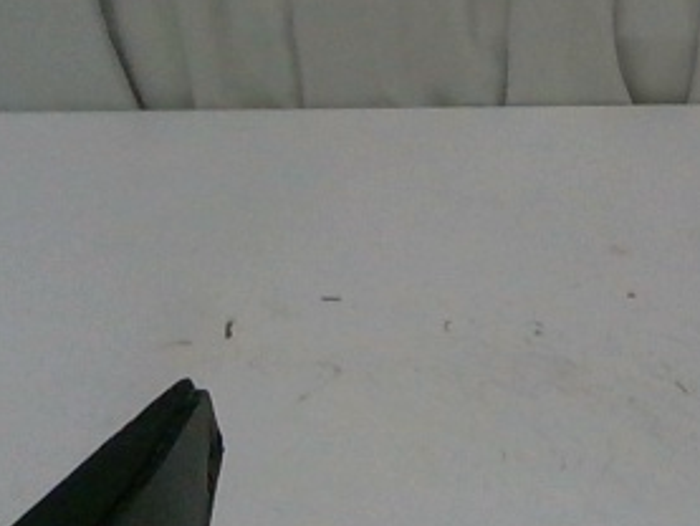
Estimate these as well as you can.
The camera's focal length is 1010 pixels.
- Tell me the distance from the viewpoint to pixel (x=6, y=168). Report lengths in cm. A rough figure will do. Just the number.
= 69
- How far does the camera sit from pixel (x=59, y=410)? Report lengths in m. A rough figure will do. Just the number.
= 0.49
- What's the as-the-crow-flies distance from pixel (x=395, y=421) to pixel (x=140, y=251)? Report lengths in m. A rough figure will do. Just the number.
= 0.21
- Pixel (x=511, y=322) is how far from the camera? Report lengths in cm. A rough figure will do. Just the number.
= 51
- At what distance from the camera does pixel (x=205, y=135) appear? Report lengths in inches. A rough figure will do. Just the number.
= 28
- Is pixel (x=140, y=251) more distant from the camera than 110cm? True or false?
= False.
